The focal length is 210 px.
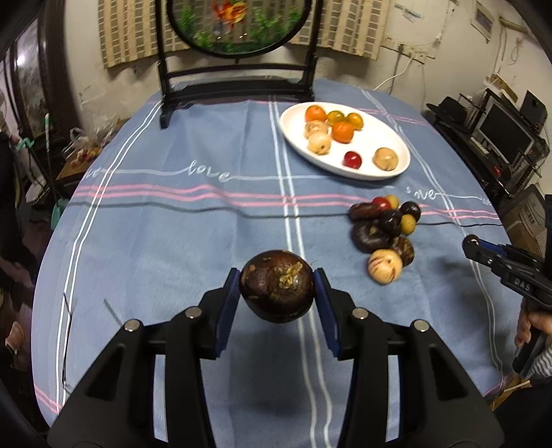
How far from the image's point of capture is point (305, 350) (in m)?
0.17

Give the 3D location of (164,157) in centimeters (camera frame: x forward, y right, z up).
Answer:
(31.7, -19.1, 10.5)

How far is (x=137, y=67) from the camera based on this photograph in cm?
76.0

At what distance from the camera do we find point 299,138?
1.198ft

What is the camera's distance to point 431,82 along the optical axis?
2.871ft

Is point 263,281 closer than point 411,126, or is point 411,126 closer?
point 263,281

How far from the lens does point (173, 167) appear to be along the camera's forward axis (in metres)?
0.30

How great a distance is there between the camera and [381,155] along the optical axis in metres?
0.32

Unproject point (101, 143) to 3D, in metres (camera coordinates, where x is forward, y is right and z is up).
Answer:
(0.763, -0.896, 0.385)

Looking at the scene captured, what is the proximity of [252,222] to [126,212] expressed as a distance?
7.17 inches

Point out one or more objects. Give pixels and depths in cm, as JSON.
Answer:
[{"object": "rough brown fruit", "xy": [276, 284], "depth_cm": 10.5}]

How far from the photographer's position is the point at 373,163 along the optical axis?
0.35 m

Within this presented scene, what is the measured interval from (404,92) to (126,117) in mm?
1765

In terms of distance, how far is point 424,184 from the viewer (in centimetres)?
33.1

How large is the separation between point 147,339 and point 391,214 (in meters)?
0.26

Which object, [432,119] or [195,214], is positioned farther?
[432,119]

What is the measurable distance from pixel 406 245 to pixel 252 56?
46.8 centimetres
